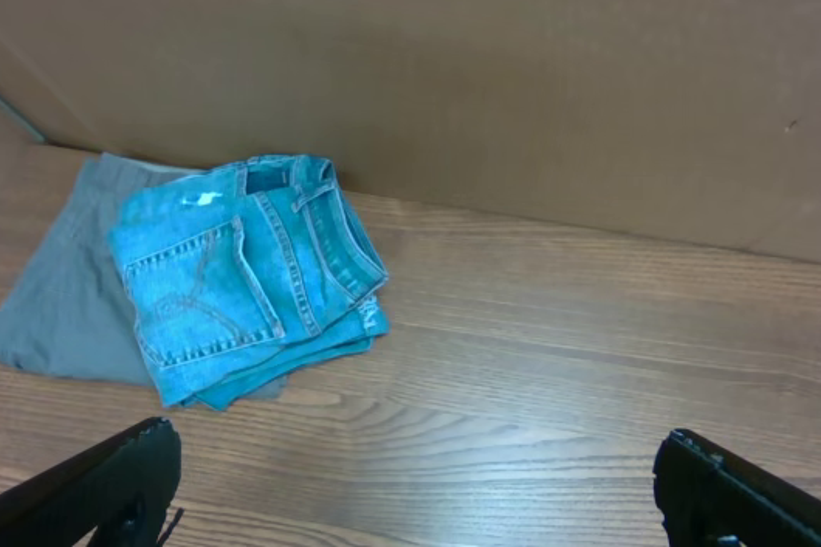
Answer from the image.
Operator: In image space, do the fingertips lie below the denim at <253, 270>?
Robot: yes
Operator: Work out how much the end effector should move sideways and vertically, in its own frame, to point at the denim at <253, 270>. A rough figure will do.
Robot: left 0.16 m, then down 0.14 m
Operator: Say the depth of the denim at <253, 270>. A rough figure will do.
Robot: 0.49 m
